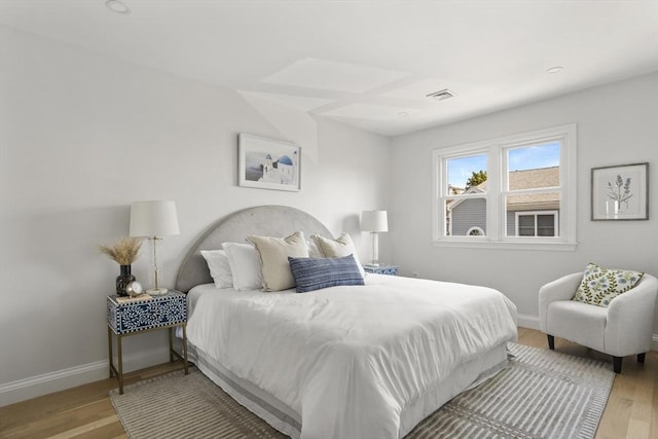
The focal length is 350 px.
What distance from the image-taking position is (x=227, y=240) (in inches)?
135

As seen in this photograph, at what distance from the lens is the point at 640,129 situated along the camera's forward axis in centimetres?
336

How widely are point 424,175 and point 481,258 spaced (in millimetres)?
1395

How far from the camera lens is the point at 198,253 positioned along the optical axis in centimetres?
322

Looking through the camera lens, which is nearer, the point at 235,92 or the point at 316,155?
the point at 235,92

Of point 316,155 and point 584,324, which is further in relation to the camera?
point 316,155

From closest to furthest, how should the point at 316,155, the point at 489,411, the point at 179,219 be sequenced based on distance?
1. the point at 489,411
2. the point at 179,219
3. the point at 316,155

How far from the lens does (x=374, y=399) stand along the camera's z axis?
154cm

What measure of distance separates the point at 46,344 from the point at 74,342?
165 millimetres

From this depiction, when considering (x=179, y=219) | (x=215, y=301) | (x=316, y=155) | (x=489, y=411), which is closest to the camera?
(x=489, y=411)

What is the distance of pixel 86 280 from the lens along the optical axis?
8.89ft

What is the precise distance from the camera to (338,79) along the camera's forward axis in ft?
10.9

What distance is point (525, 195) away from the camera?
13.7 feet

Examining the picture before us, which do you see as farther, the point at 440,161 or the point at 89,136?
the point at 440,161

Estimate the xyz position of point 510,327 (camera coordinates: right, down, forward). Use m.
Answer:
(1.41, 0.84, 2.75)

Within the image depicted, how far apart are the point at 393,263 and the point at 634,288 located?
293cm

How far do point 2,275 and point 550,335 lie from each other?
14.5ft

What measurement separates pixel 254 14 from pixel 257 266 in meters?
1.87

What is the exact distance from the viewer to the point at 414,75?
3.25m

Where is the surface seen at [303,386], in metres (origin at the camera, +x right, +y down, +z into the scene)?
(-0.12, 0.82, 1.74)

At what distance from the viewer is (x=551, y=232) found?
399cm

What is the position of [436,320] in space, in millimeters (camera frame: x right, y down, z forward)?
(643, 603, 2113)

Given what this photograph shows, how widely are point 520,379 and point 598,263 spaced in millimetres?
1760
